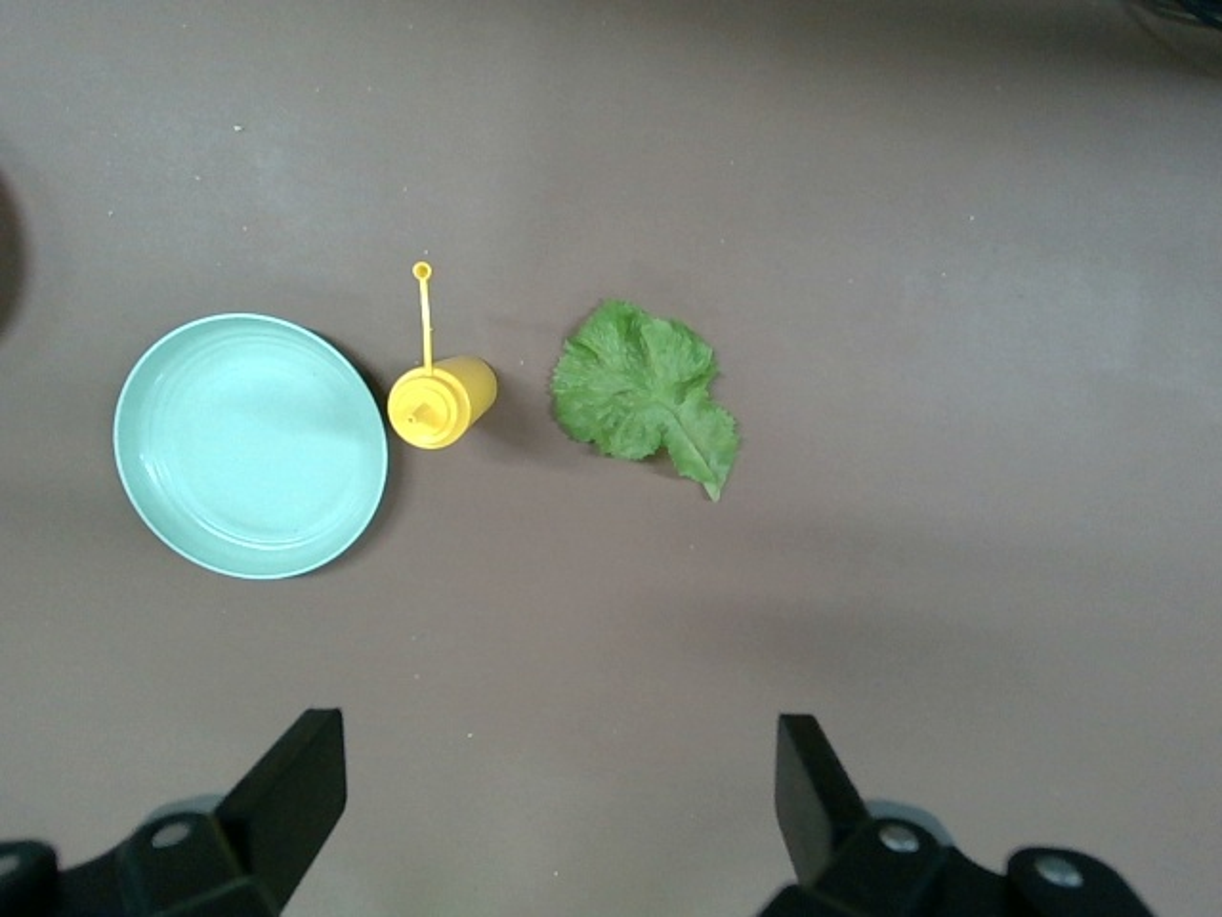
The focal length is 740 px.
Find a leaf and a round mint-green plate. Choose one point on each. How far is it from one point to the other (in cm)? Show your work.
Leaf: pixel (634, 373), depth ≈ 53.6 cm
Round mint-green plate: pixel (249, 425), depth ≈ 55.5 cm
Gap in the image plane ≈ 29.3 cm
Depth gap = 55.5 - 53.6 = 1.9 cm
Total distance = √(gap in the image plane² + depth gap²) = √(29.3² + 1.9²) = 29.4 cm
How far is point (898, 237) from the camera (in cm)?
54.5
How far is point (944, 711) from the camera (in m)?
0.613
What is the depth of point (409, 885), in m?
0.635
